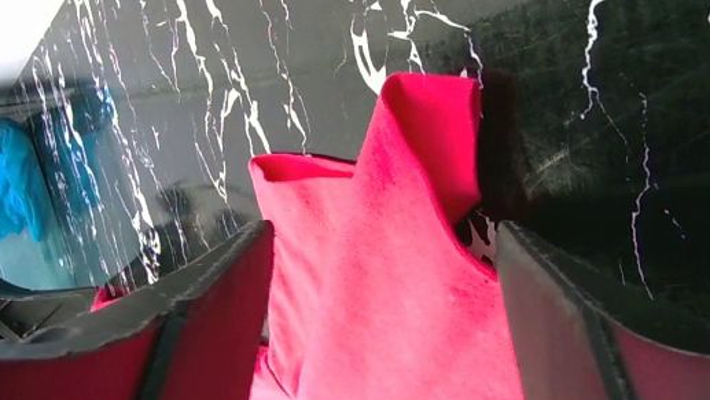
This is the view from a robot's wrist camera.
gap fingertips the cloth @ (386, 381):
8.8 cm
